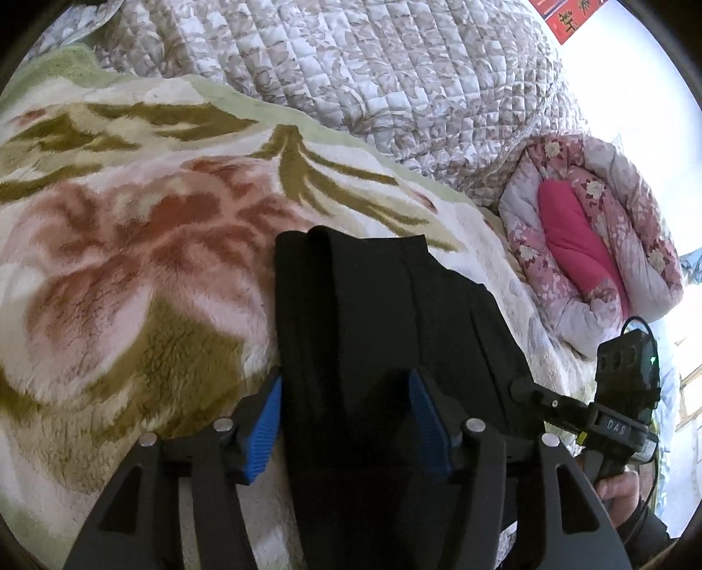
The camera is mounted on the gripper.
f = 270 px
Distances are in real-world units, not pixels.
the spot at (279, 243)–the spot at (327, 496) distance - 5.2 inches
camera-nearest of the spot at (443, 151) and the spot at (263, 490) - the spot at (263, 490)
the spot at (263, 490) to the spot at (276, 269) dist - 4.3 inches
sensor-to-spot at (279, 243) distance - 5.9 inches
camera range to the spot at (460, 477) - 2.4 inches
